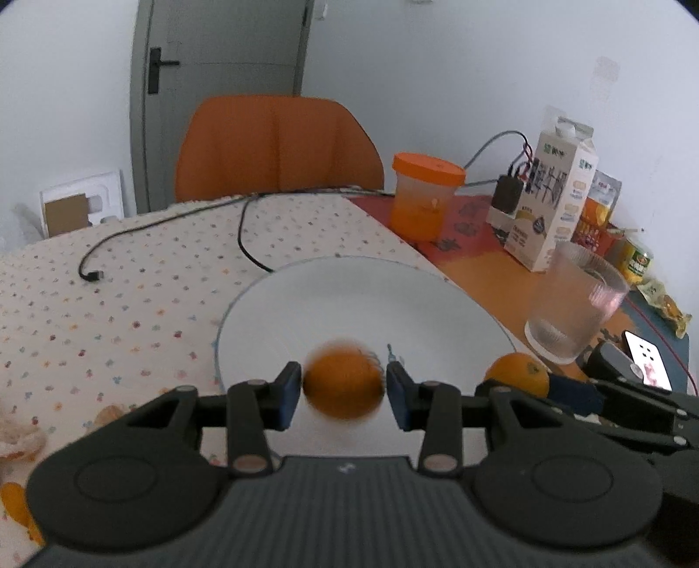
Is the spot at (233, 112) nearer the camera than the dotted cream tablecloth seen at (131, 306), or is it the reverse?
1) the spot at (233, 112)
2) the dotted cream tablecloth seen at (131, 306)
2
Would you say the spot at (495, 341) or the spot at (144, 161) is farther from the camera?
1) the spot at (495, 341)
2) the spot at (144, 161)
2
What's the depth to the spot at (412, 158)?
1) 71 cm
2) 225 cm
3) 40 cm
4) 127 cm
3
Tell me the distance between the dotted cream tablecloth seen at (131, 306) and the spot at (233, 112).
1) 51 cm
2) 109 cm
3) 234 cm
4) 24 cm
1
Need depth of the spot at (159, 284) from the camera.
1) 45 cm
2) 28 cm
2
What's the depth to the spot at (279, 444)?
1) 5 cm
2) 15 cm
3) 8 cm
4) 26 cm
2
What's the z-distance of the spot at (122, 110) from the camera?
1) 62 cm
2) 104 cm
2
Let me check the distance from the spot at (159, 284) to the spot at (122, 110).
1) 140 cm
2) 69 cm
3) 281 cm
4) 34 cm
1
